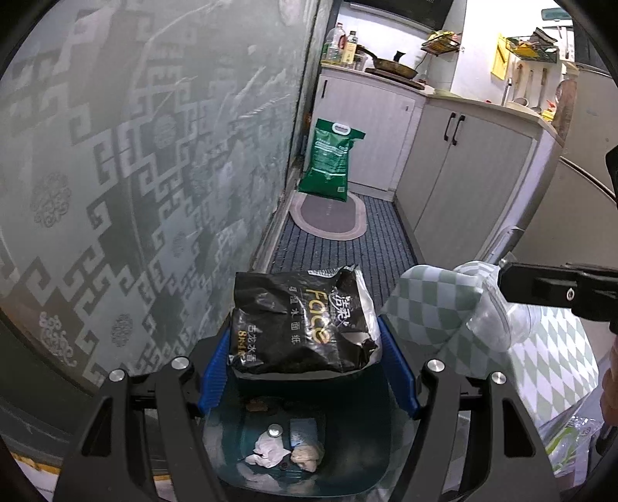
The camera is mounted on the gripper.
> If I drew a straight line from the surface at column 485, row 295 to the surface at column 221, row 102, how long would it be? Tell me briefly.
35.5 centimeters or so.
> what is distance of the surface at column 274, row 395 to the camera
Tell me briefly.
About 46.4 centimeters.
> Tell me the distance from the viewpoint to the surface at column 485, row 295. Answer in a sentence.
It's 18.9 centimeters away.
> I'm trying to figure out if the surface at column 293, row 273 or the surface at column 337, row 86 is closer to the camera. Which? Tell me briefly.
The surface at column 293, row 273, it seems.
